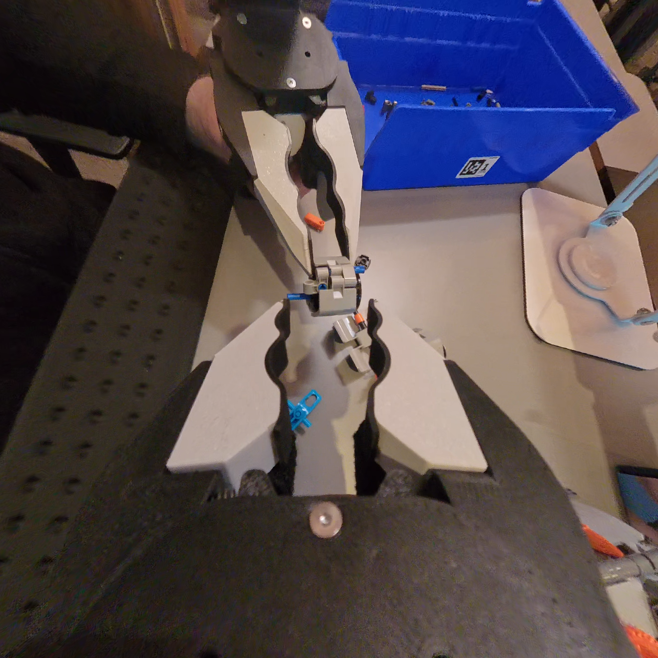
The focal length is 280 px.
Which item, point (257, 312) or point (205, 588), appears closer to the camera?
point (205, 588)

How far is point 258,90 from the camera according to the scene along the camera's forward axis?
166mm

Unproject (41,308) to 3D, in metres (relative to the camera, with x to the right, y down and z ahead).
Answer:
(-0.211, -0.015, 0.203)

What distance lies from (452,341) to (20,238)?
36.5 centimetres

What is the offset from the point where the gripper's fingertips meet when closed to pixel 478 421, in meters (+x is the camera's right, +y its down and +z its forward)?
(0.039, 0.039, -0.080)

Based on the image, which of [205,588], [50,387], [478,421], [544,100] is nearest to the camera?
[205,588]

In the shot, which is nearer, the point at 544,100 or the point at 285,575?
the point at 285,575

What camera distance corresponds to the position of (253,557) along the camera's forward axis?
45mm

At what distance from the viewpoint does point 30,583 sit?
0.163 meters

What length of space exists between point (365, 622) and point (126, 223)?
0.311 meters

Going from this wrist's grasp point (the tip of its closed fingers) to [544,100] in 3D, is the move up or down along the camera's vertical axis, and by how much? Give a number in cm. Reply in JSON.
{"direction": "up", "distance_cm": 29.0}

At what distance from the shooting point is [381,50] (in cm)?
35.9

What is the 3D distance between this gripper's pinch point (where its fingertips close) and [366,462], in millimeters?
154

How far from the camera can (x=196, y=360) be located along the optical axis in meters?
0.239

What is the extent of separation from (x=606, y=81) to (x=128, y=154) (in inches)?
26.37

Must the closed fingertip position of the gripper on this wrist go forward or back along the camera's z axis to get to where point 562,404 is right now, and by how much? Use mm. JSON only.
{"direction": "forward", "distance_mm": 126}

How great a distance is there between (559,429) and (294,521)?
32.6 cm

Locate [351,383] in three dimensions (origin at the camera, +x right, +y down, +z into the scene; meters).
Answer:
(0.021, 0.050, 0.254)

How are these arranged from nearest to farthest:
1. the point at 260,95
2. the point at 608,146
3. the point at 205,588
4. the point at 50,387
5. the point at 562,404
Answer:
the point at 205,588 < the point at 260,95 < the point at 50,387 < the point at 562,404 < the point at 608,146

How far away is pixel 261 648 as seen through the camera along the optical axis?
37 mm

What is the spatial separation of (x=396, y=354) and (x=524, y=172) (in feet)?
1.326

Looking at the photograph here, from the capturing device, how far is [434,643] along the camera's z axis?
37 mm

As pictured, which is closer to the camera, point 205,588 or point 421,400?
point 205,588

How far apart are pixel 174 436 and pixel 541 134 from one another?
1.374 feet

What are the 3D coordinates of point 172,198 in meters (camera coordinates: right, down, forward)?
(-0.149, -0.125, 0.264)

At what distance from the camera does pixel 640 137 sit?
460 millimetres

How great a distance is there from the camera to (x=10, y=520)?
17.1 cm
